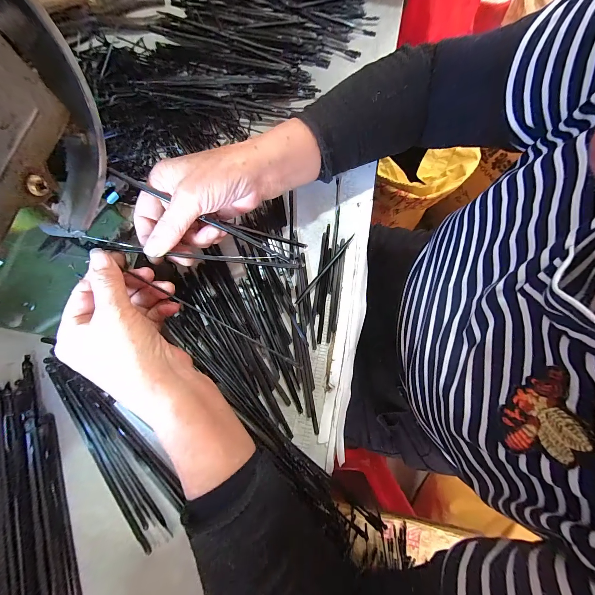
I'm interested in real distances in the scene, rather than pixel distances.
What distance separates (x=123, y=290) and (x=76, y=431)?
0.15 meters

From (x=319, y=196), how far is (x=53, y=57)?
22.2 centimetres

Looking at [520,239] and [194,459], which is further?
[520,239]

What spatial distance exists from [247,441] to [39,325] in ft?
0.71

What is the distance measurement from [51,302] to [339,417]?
11.17 inches

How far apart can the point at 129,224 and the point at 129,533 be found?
0.27m

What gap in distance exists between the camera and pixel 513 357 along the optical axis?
0.574ft

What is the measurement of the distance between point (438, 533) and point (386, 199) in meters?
0.61

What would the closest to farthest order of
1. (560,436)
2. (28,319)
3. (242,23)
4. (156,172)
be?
(560,436) → (156,172) → (28,319) → (242,23)

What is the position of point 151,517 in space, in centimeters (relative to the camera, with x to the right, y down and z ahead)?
(-12.3, 18.5, 22.5)

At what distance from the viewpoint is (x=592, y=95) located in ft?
0.52

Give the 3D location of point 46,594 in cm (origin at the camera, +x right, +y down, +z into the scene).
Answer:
(-19.3, 22.8, 20.5)

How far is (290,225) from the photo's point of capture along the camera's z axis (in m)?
0.29

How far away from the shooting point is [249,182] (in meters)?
0.22

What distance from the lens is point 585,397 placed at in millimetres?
136

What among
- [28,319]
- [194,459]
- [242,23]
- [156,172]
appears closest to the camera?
[194,459]

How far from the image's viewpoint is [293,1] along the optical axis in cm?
35.6

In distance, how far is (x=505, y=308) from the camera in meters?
0.19

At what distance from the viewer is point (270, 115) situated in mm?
323

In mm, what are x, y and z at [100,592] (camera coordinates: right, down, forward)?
(-157, 235, 213)

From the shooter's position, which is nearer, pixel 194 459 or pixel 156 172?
pixel 194 459

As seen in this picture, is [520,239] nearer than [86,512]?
Yes

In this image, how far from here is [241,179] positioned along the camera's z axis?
0.21 meters
